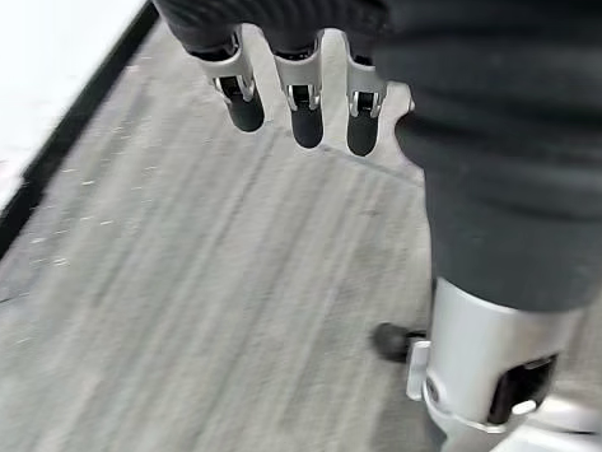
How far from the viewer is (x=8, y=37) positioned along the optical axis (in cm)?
61.4

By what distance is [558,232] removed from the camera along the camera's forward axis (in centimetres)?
5.2

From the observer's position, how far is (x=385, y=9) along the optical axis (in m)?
0.07

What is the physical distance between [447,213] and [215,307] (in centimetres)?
59.9

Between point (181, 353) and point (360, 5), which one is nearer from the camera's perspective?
point (360, 5)

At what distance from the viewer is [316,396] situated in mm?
566

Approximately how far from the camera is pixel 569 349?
0.54 m

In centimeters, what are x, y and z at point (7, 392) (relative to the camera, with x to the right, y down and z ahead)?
(-43.4, 24.9, 62.5)

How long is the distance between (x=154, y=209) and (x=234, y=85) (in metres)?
0.59

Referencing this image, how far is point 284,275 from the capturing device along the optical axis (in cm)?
63.1

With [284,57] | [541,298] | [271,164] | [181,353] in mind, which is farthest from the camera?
[271,164]

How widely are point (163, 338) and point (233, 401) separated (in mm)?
145

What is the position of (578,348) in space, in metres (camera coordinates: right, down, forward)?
(0.399, 0.176, 0.539)

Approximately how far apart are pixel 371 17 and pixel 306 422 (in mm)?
577

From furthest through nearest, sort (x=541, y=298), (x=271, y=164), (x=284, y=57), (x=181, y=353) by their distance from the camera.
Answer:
(x=271, y=164) > (x=181, y=353) > (x=284, y=57) > (x=541, y=298)

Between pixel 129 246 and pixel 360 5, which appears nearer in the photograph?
pixel 360 5

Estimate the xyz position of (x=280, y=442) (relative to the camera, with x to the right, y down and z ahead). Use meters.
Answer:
(-0.027, 0.302, 0.551)

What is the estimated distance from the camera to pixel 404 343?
567mm

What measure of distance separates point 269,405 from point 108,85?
2.122ft

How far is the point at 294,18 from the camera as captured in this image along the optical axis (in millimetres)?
81

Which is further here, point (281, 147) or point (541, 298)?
point (281, 147)

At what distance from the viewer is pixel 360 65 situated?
5.28 inches

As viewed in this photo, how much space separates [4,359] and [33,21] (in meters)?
0.51
